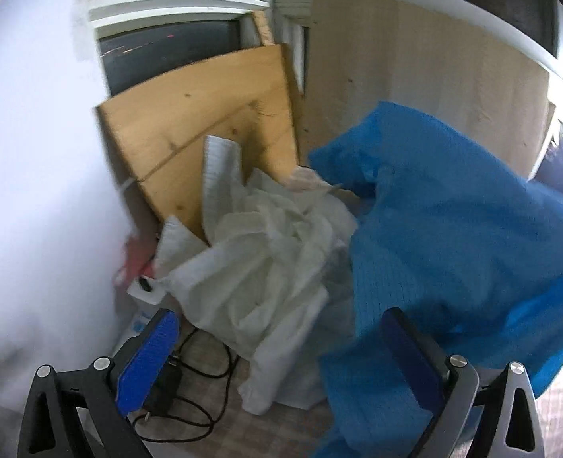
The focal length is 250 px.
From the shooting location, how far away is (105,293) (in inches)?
8.16

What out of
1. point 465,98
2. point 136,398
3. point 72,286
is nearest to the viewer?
point 136,398

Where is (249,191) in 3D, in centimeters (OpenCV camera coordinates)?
(-4.1, -4.8, 30.7)

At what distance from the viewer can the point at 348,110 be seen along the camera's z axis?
0.37 metres

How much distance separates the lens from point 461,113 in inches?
11.35

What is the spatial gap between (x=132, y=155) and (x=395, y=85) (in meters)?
0.38

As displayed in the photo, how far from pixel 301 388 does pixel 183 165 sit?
0.26m

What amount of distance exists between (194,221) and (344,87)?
1.040 ft

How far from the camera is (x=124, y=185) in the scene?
0.21 metres

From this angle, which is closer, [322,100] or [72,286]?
[72,286]

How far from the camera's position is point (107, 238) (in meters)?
0.20

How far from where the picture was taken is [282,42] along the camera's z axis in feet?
1.19

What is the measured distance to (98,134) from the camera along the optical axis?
163 millimetres

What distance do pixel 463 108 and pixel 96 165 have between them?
500mm

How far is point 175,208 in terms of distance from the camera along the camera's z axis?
0.778 ft

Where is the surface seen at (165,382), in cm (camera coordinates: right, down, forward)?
(-12.0, 15.6, 19.4)

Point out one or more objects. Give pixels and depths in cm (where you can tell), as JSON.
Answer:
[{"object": "white wall", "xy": [33, 167]}, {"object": "wooden board", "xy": [212, 127], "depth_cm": 26.5}, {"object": "blue garment", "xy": [455, 227]}]
